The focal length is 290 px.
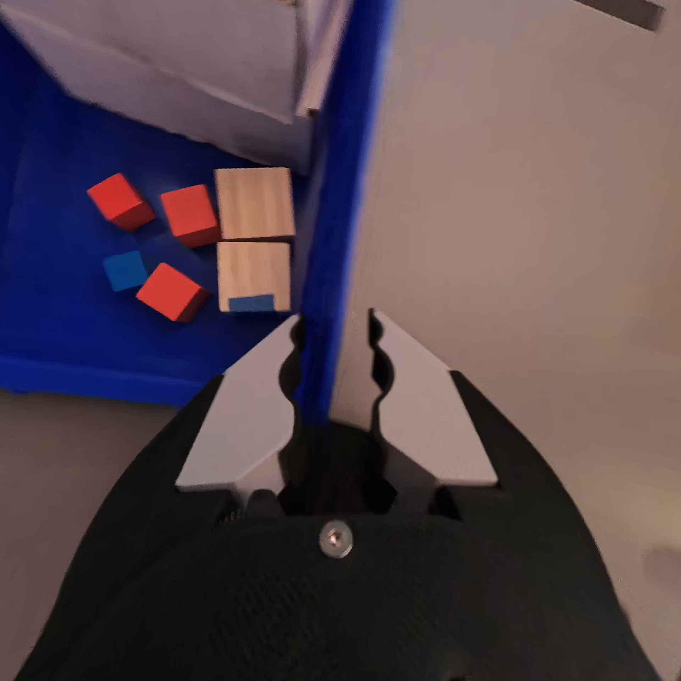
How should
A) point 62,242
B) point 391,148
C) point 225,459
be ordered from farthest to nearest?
point 391,148, point 62,242, point 225,459

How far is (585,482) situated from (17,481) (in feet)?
1.355

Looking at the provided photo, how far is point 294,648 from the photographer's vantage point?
39 millimetres

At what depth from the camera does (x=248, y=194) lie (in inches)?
6.26

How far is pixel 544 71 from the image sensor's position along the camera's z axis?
0.232 meters

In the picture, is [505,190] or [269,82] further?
[505,190]

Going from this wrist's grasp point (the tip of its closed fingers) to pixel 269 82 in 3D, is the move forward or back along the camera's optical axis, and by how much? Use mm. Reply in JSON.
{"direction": "back", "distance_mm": 24}

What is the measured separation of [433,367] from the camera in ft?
0.316

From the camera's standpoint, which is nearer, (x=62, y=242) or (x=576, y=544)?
(x=576, y=544)

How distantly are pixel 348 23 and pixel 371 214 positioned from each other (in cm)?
10.1

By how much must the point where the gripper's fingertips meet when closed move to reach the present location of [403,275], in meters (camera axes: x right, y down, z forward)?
(0.049, -0.036, 0.062)

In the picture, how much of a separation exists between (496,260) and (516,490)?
20.9 centimetres

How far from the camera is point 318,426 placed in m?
0.123

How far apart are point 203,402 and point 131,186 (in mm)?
162

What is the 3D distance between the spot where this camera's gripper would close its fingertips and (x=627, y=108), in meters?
0.321

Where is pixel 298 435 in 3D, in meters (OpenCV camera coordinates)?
(-0.011, 0.024, 0.073)

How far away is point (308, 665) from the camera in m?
0.038

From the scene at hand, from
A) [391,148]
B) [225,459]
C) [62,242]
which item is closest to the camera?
[225,459]

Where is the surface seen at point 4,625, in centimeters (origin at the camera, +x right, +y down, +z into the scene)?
(-20.9, 17.7, 17.7)

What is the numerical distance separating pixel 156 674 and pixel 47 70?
296 millimetres

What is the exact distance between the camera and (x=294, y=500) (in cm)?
18.6

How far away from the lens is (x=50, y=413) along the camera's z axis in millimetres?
182

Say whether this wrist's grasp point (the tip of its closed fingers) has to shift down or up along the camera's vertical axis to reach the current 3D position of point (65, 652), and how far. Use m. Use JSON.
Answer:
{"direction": "down", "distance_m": 0.058}

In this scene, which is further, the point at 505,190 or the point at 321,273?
the point at 505,190

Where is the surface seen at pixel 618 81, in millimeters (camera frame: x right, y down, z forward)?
(235, -220, 242)

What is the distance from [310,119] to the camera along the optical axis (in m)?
0.145

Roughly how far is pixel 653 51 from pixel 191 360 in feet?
1.499
